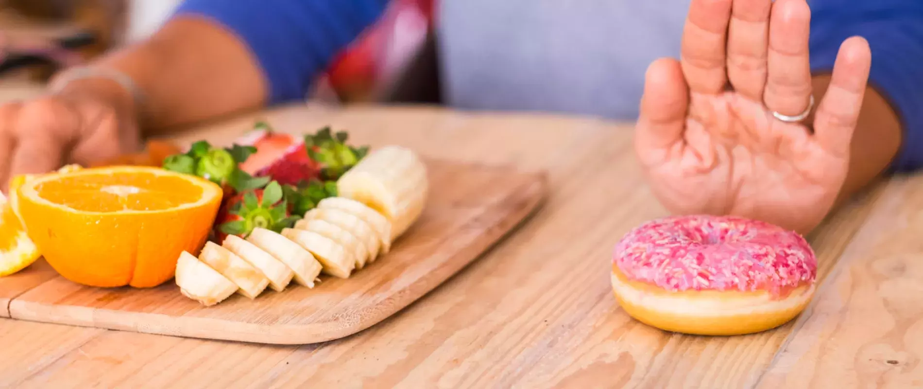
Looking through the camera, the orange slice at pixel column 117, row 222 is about 20.8 inches away.
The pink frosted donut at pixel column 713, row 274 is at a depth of 19.7 inches.
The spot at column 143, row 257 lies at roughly 21.2 inches from the camera.
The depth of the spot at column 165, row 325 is 20.7 inches.
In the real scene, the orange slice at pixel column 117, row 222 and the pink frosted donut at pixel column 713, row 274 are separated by 9.7 inches, point to point.
